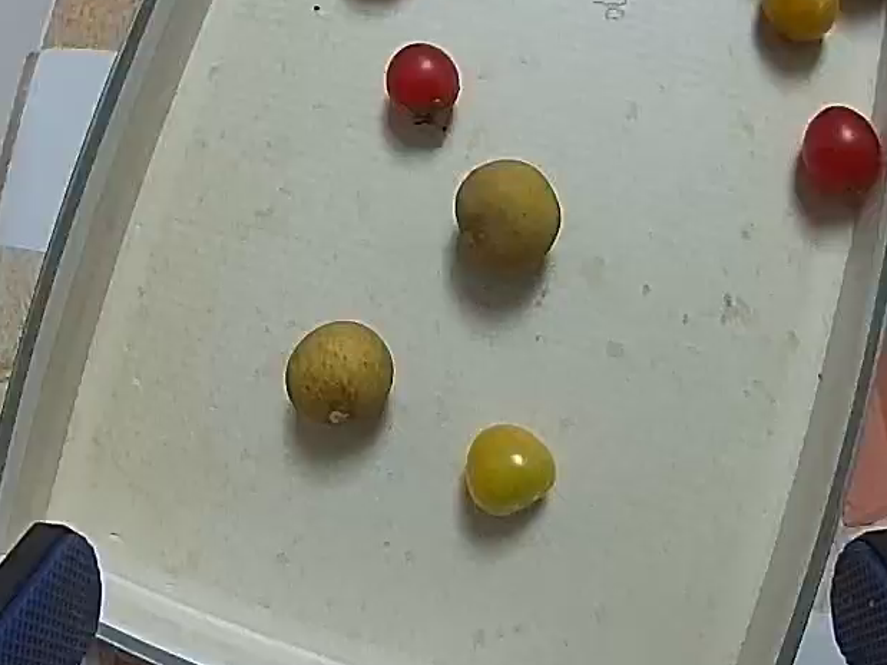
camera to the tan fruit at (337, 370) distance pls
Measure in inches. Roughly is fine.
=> around 8 inches
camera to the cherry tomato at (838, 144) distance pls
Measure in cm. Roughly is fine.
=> around 22 centimetres
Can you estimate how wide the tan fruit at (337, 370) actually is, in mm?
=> around 26 millimetres
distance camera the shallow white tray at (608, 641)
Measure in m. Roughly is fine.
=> around 0.22 metres
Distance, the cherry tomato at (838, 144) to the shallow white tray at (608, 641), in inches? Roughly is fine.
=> around 6 inches
